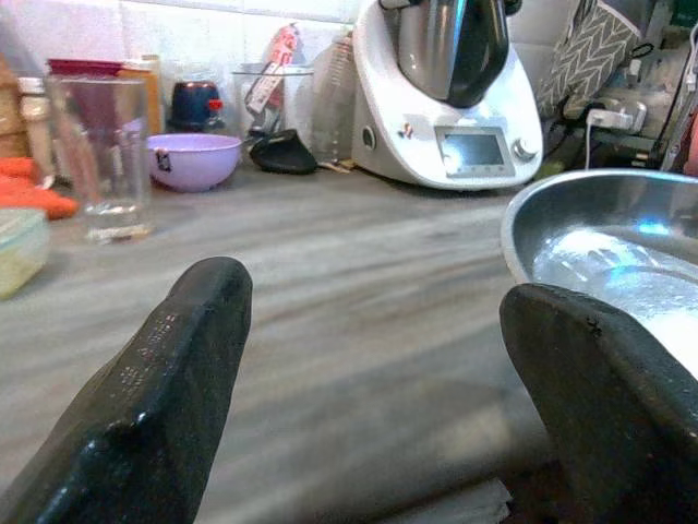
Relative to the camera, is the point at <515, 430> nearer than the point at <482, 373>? Yes
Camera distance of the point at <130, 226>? 17.0 inches
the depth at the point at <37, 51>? 25.1 inches
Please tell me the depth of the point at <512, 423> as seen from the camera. 9.1 inches
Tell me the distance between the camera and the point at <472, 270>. 16.0 inches
